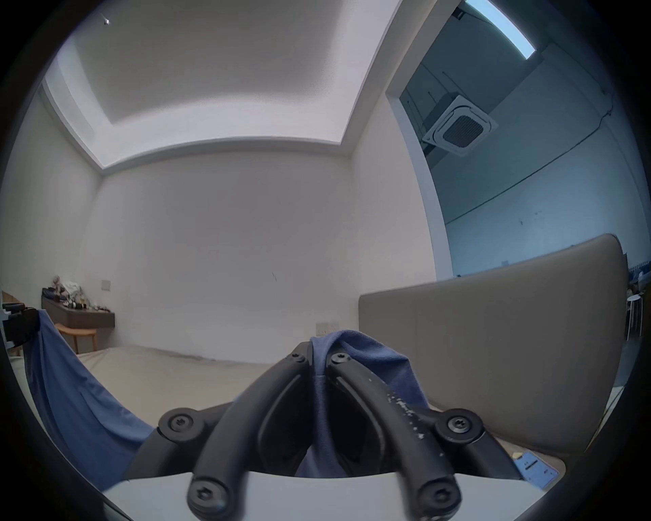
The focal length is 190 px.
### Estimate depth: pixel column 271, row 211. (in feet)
5.0ft

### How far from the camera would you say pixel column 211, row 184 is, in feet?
4.8ft

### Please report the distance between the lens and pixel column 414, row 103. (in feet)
8.9ft

